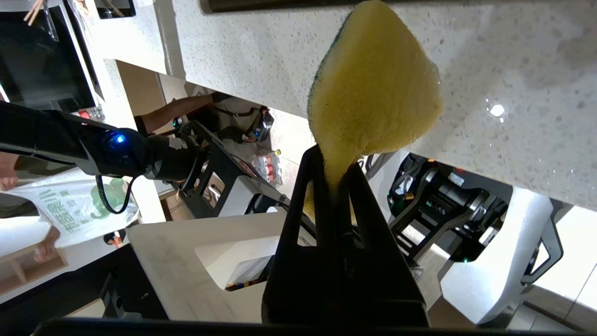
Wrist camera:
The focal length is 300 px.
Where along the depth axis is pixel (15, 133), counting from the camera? 372 mm
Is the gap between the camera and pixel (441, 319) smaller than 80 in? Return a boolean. true
